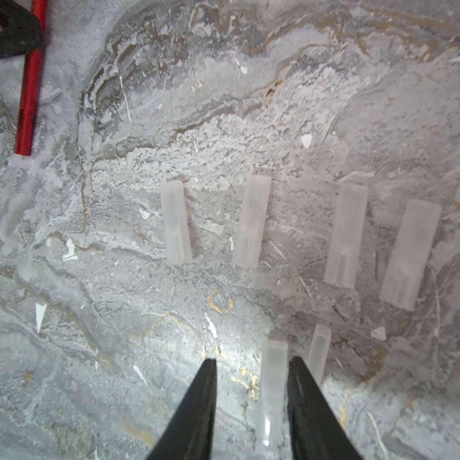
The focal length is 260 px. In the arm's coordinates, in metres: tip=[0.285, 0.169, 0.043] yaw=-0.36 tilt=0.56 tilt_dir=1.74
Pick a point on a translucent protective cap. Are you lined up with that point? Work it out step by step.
Translucent protective cap: at (274, 383)
Where the gripper would land: (277, 337)
Gap right in the picture ≈ -0.001 m
Gap up in the picture ≈ -0.022 m
Picture right, in the arm's axes = (cos(yaw), sin(yaw)) = (cos(-0.36), sin(-0.36)) = (0.936, -0.352)
Picture up, in the arm's axes = (-sin(yaw), cos(yaw)) = (0.352, 0.936)
Move = gap right × picture right + gap up × picture up = -0.001 × (0.936, -0.352) + (-0.022) × (0.352, 0.936) = (-0.009, -0.020) m
New position = tip + move = (0.285, 0.169) + (-0.009, -0.020) = (0.276, 0.149) m
Distance to move = √((-0.009)² + (-0.020)²) = 0.022 m
Lined up (within 0.02 m)? 0.022 ≥ 0.02, so no
